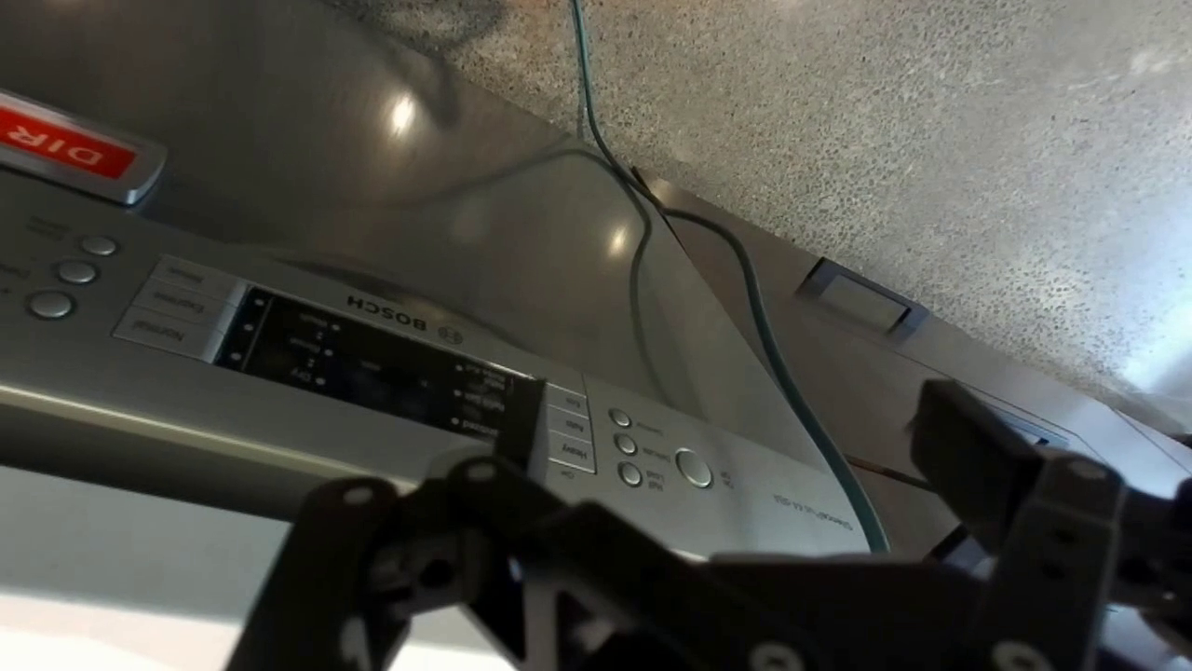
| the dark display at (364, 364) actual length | 107 millimetres |
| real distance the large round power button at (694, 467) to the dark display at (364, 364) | 161 millimetres |
